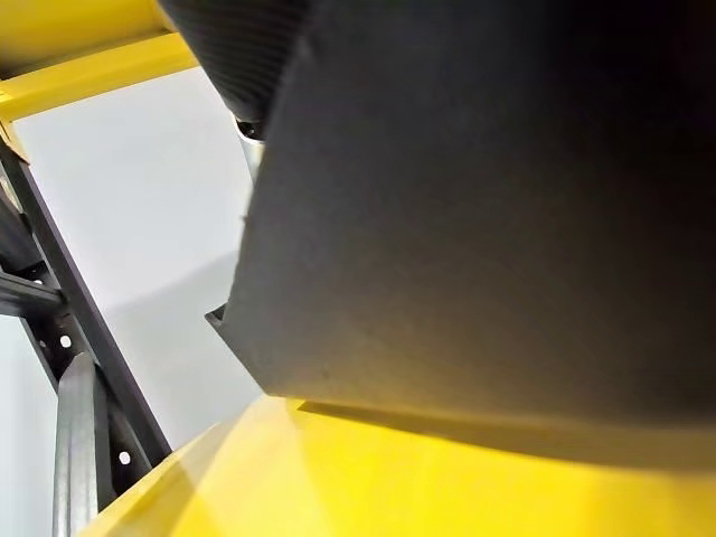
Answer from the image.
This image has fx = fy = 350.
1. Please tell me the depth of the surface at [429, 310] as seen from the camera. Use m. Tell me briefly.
The surface at [429, 310] sits 0.075 m from the camera.
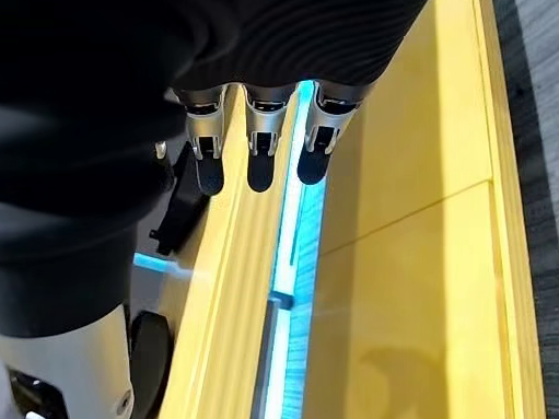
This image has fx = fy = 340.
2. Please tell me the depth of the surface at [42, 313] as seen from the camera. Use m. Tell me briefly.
The surface at [42, 313] sits 0.057 m from the camera.
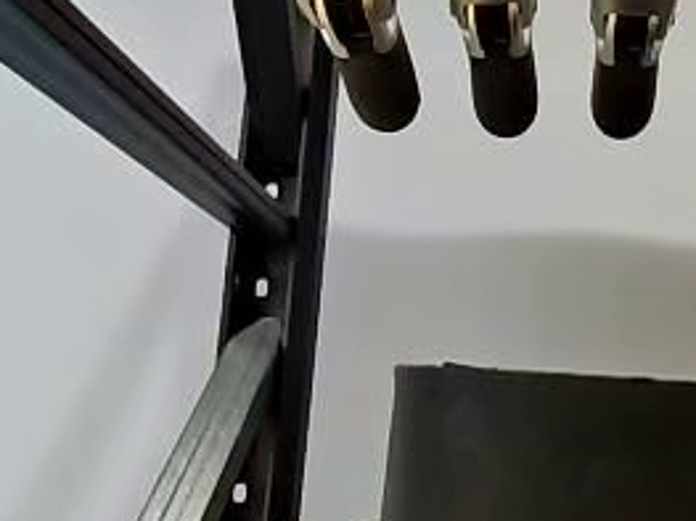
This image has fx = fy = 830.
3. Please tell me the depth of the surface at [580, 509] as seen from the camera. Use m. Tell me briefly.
The surface at [580, 509] sits 0.096 m from the camera.
